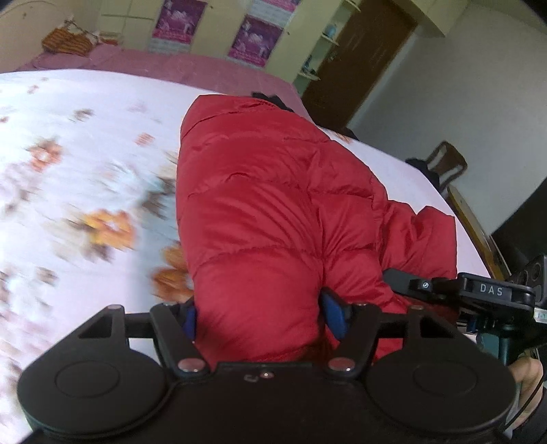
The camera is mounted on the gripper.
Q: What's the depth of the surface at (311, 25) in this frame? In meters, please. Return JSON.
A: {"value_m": 1.75}
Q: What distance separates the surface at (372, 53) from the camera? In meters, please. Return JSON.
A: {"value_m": 2.37}
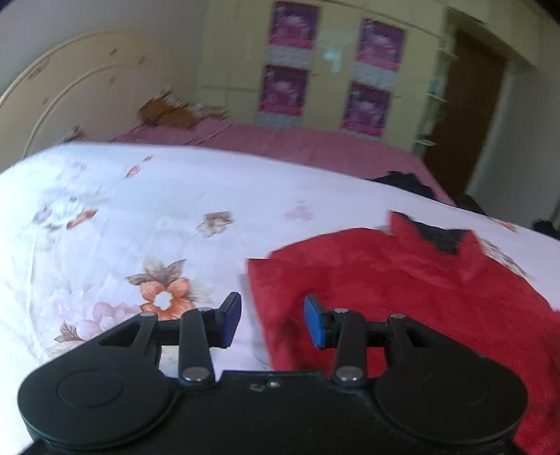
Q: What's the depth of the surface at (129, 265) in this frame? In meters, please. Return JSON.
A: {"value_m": 0.22}
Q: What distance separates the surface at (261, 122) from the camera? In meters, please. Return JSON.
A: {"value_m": 2.12}
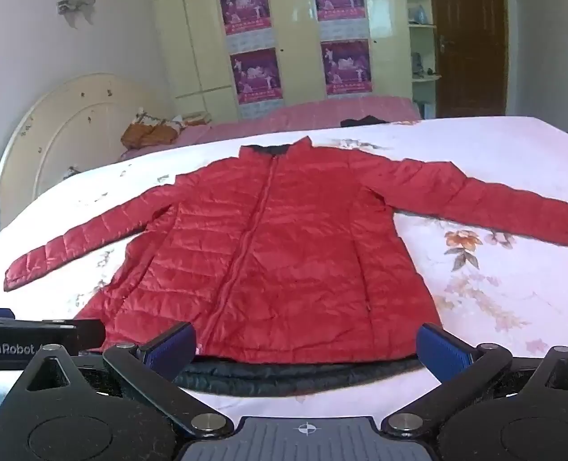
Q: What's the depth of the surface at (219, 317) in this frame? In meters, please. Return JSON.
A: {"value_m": 0.35}
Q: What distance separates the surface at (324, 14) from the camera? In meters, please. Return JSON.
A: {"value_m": 2.20}
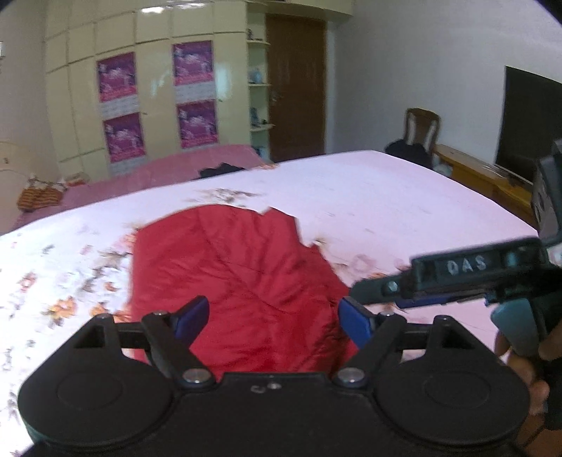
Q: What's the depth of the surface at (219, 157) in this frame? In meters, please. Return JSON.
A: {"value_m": 1.81}
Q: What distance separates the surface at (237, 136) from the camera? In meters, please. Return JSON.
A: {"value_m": 2.48}
